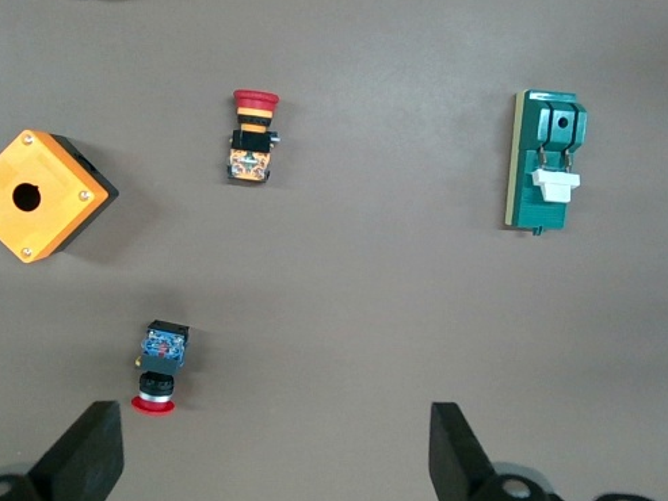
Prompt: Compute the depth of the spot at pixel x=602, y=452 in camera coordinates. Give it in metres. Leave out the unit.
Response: 0.533

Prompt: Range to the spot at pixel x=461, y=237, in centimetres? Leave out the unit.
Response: 48.8

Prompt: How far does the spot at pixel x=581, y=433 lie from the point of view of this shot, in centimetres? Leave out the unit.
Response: 52.8

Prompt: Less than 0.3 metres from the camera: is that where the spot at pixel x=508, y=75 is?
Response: No.

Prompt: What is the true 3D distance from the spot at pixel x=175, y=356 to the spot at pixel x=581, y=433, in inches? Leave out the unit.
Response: 15.8

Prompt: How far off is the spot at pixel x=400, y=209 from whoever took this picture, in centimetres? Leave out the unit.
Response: 47.9

